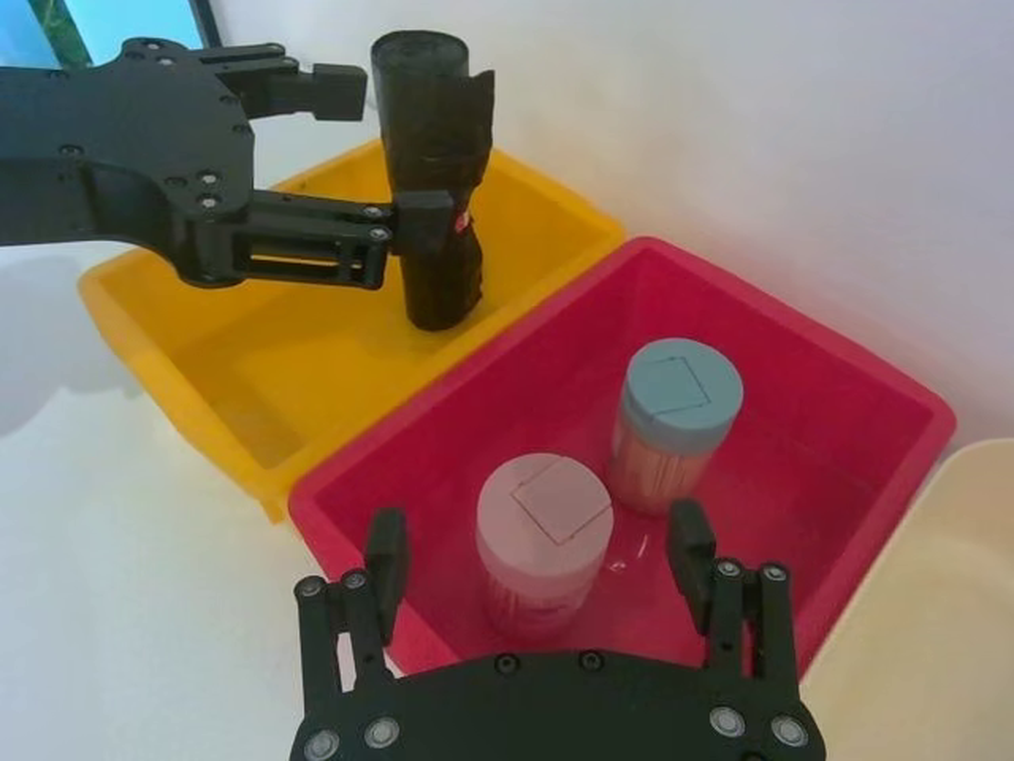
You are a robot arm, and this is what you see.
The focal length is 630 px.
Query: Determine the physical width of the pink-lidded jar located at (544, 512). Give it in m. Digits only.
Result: 0.047
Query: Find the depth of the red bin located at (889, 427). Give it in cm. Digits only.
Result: 30.2
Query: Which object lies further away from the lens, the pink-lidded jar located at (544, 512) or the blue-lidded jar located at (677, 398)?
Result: blue-lidded jar
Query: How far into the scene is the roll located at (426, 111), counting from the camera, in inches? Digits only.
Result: 10.7
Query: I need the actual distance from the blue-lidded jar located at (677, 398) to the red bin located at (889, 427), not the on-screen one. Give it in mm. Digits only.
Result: 122
